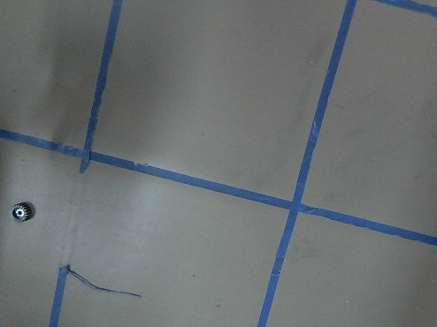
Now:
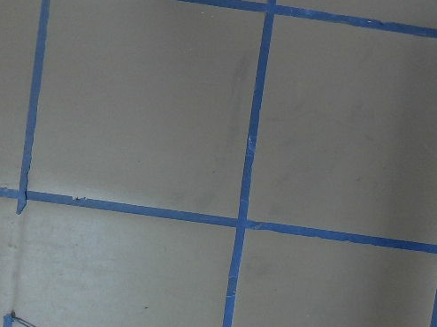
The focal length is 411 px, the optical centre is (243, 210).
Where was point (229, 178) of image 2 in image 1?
[289, 161]
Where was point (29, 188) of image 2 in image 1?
[93, 149]
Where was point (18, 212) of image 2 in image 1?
[81, 171]
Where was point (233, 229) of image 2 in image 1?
[286, 211]
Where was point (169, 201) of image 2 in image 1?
[227, 177]
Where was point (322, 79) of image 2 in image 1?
[396, 70]
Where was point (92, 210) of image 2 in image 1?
[152, 178]
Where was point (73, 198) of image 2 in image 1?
[135, 163]
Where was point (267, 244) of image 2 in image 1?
[317, 229]
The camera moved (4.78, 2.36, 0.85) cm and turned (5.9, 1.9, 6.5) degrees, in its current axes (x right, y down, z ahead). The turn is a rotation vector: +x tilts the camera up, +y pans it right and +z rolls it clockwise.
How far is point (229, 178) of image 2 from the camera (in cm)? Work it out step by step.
Same point in image 1: (289, 161)
Lens distortion: small
With the camera's turn undone = (289, 161) rotated by (-5.9, -1.9, -6.5) degrees = (272, 199)
Shift in x = 272 - 229 = 43 px
Pixels from centre = 272 - 243 = 29 px
Depth = (focal length * move right - pixels from centre * move ahead) / shift = (411 * 4.78 - 29 * 0.85) / 43 = (1964.58 - 24.65) / 43 = 1939.93 / 43 = 45.1 cm
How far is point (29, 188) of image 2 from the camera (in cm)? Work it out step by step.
Same point in image 1: (93, 149)
Lens distortion: small
With the camera's turn undone = (93, 149) rotated by (-5.9, -1.9, -6.5) degrees = (75, 209)
Shift in x = 75 - 29 = 46 px
Pixels from centre = 75 - 243 = -168 px
Depth = (focal length * move right - pixels from centre * move ahead) / shift = (411 * 4.78 - (-168) * 0.85) / 46 = (1964.58 - (-142.8)) / 46 = 2107.38 / 46 = 45.8 cm
